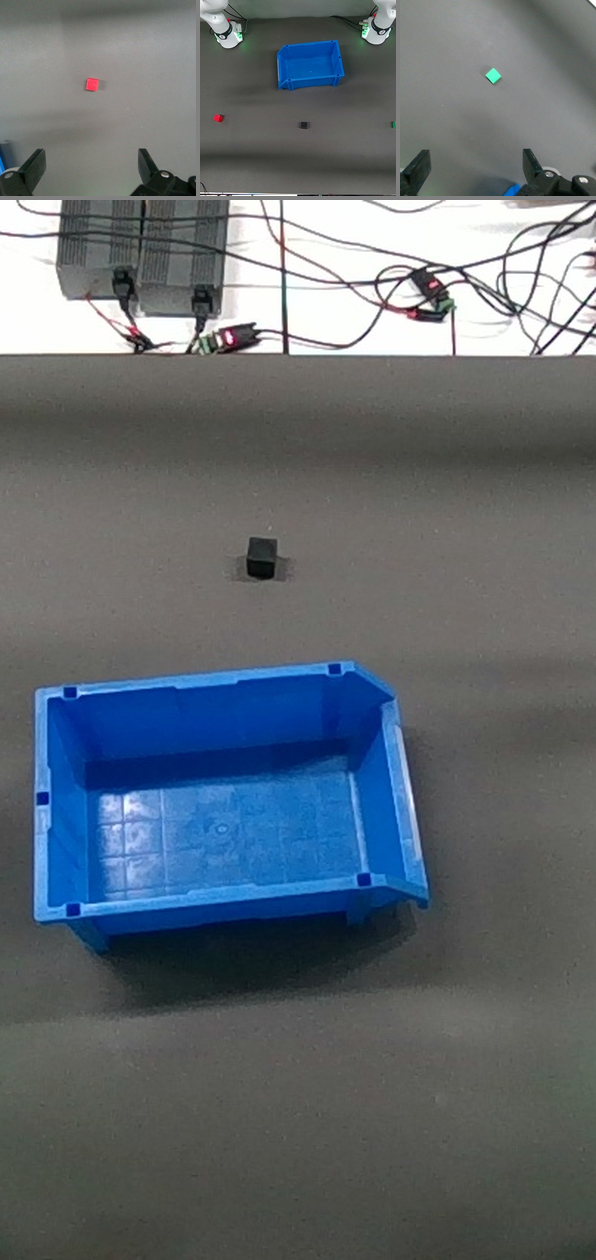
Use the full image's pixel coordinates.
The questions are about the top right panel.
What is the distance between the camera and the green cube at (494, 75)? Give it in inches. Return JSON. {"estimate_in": 20.5}
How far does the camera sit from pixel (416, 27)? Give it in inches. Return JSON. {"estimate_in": 19.8}
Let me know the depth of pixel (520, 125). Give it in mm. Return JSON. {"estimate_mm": 571}
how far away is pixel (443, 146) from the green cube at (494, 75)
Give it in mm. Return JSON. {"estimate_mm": 323}
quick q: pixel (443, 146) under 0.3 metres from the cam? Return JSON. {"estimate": false}
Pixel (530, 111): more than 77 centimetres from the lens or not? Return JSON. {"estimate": false}
